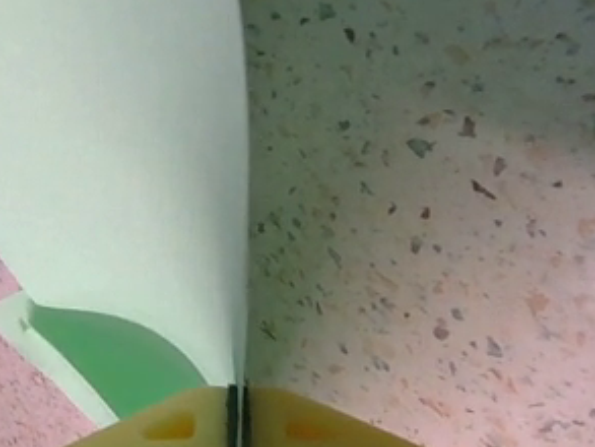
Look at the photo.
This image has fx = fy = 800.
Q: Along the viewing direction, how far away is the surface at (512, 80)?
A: approximately 11.3 cm
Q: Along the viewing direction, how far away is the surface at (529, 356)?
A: approximately 13.3 cm
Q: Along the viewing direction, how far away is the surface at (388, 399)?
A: approximately 16.1 cm
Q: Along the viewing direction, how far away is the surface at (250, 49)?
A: approximately 14.3 cm
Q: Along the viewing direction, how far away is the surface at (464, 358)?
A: approximately 14.3 cm
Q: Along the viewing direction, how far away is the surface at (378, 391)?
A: approximately 16.1 cm
